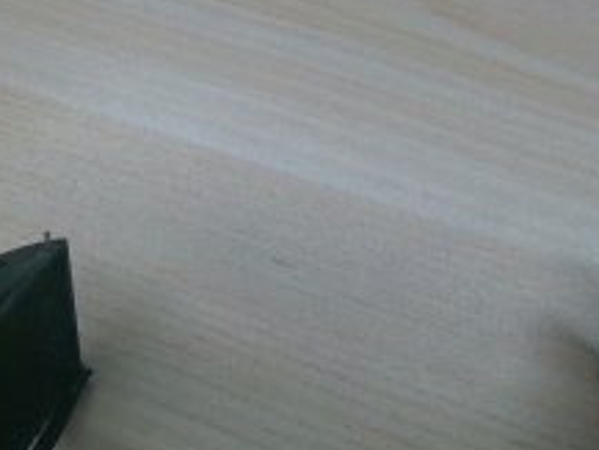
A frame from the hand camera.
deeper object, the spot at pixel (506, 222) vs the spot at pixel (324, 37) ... spot at pixel (324, 37)
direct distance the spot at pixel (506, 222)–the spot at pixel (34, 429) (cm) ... 8.6
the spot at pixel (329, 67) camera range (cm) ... 13.2
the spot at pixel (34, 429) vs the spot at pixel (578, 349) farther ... spot at pixel (578, 349)
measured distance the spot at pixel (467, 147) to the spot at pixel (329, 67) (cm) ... 3.5
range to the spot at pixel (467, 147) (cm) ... 12.2
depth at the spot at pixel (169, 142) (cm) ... 12.2
